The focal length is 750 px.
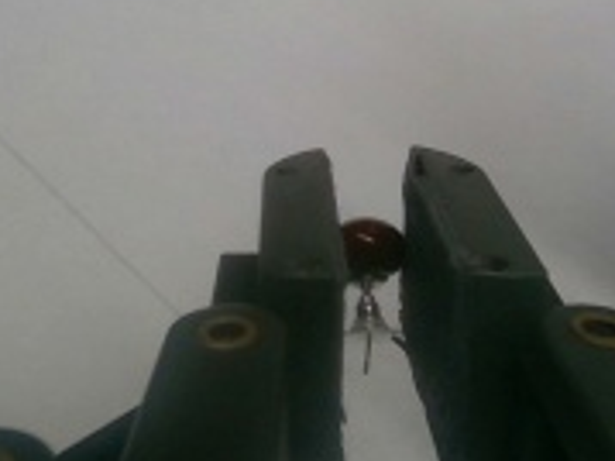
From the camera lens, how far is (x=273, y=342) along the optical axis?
0.070 meters

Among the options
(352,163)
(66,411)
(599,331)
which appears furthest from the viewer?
(352,163)

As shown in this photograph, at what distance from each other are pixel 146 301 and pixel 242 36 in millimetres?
112

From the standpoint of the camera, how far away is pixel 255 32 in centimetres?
29.4

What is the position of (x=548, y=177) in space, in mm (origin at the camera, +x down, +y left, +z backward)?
(-19, -84, -262)

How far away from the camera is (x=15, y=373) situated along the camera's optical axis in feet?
0.825

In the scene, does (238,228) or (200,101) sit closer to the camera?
(238,228)

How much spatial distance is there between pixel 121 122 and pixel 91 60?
1.33 inches

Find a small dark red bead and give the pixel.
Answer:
(372,245)

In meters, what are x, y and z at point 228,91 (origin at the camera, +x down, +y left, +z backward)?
(-0.054, 0.030, -0.285)

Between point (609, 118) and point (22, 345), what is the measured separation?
0.221 meters

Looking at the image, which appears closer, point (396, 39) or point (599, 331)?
point (599, 331)

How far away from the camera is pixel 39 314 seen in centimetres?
25.9

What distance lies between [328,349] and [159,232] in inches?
7.63

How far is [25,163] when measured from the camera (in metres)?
0.281

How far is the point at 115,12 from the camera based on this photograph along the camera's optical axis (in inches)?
11.95

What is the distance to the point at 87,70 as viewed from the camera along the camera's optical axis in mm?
294

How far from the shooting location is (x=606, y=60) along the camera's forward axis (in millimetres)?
277
